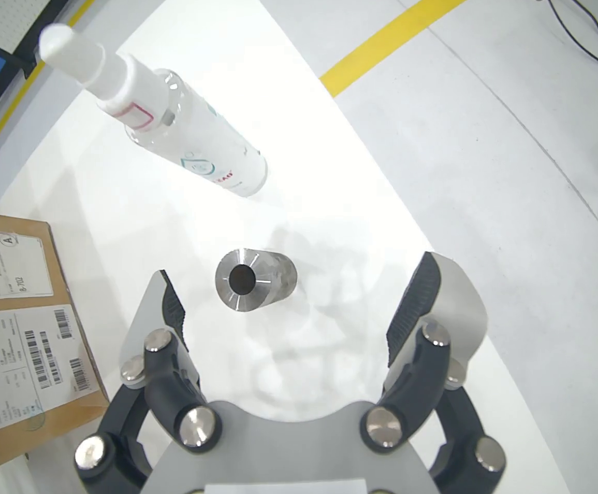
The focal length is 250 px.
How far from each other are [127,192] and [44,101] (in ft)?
6.69

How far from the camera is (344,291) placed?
17.9 cm

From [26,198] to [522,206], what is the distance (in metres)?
1.02

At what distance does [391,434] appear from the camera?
55 millimetres

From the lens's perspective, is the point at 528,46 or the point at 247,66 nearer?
the point at 247,66

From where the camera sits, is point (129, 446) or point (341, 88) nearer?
point (129, 446)

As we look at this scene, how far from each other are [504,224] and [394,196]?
2.281ft

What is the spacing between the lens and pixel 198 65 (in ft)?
0.74

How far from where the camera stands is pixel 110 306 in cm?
25.0

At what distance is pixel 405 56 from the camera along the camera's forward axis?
0.78 meters

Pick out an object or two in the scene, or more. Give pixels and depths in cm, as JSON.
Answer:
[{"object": "white bottle", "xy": [186, 137], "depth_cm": 12.7}, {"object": "metal cylinder", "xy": [253, 281], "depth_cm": 14.4}]

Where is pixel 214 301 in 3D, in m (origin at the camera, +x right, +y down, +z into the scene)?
(-0.072, 0.048, 0.212)

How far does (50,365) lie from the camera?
0.22m

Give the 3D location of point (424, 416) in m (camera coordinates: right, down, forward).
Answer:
(0.032, 0.044, 0.062)

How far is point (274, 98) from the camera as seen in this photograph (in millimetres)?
199

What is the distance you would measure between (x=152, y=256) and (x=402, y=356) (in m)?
0.23

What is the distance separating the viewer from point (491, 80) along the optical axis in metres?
0.69

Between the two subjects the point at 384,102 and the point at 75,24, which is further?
the point at 75,24
